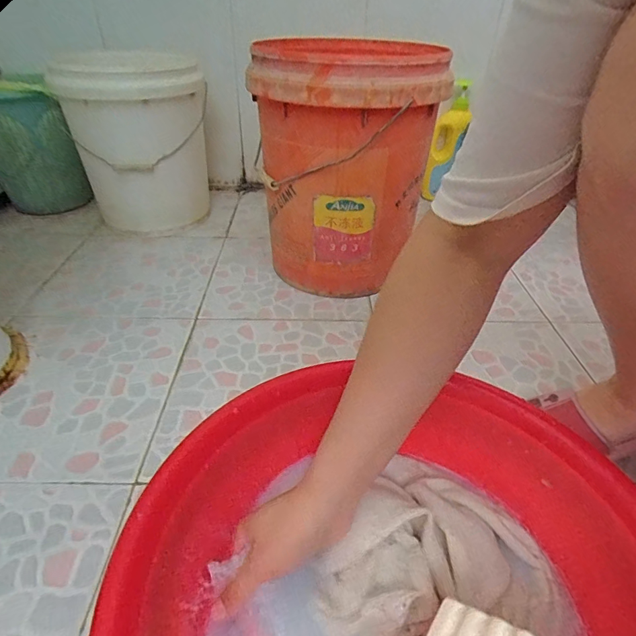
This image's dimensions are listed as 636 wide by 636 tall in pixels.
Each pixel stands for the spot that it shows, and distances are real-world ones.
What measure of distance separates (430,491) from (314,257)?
1.401 feet

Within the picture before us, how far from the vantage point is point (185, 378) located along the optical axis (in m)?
0.576

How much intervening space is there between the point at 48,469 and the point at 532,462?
0.496 metres

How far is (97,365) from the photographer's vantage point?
584mm

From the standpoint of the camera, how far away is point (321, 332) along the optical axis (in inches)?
26.27

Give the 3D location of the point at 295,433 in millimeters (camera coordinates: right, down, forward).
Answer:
(-22, 112, 404)

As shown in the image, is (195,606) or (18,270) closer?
(195,606)

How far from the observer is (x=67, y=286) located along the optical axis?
28.94 inches

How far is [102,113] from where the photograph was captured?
2.315ft

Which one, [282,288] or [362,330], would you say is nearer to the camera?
[362,330]

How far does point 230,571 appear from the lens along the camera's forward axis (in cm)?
31.8

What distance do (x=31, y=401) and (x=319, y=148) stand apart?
506 mm

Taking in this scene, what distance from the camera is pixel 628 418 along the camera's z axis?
1.343ft

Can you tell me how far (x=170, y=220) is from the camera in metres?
0.910

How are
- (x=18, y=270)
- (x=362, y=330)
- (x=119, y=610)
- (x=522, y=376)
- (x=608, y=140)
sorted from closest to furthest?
(x=608, y=140) → (x=119, y=610) → (x=522, y=376) → (x=362, y=330) → (x=18, y=270)

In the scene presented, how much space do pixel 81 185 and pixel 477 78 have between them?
3.035ft

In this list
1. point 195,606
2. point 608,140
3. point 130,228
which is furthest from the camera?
point 130,228

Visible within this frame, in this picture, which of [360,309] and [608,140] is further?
[360,309]

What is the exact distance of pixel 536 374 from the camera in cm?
60.4

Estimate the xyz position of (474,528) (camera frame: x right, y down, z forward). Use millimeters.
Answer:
(133, 180, 357)

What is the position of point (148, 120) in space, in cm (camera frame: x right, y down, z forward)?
(-30.4, -35.4, 75.0)

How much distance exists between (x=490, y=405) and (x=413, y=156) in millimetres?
398

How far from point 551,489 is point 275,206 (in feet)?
1.775
